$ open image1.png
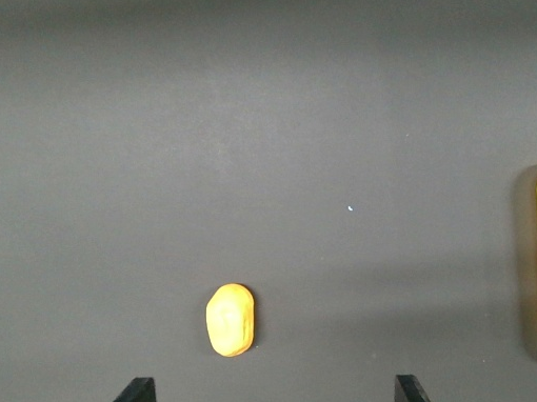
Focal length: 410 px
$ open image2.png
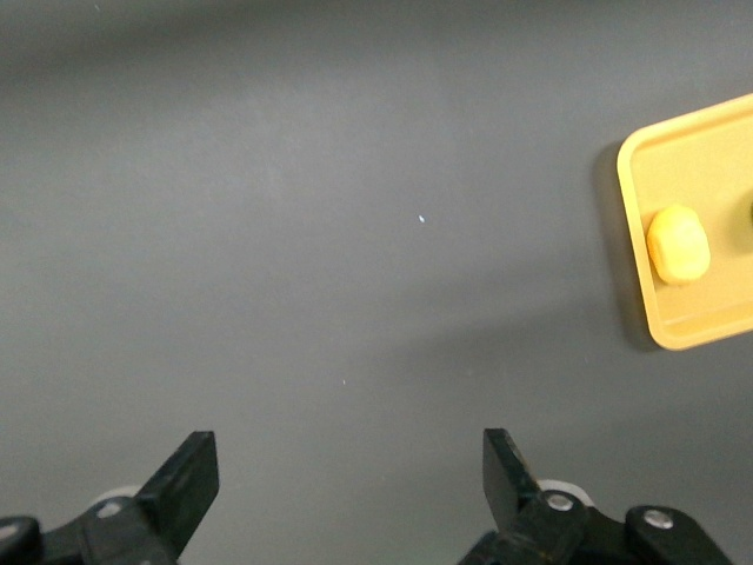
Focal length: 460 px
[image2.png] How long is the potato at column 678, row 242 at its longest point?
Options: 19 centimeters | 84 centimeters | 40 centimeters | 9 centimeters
9 centimeters
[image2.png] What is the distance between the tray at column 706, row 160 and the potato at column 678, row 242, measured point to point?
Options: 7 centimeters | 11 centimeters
11 centimeters
